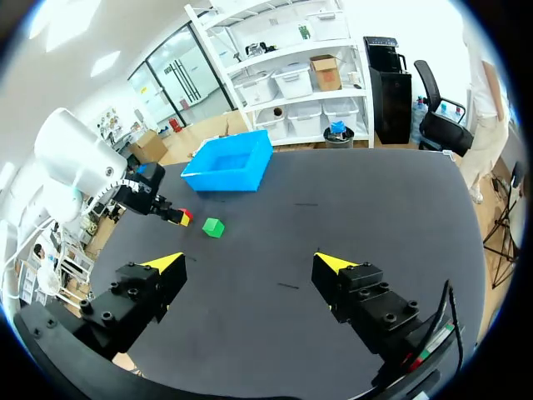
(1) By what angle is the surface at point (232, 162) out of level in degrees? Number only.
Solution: 3
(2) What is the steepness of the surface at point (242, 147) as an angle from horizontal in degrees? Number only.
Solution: 85
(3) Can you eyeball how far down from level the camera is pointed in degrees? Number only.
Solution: 45
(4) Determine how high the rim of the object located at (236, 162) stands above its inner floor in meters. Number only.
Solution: 0.069
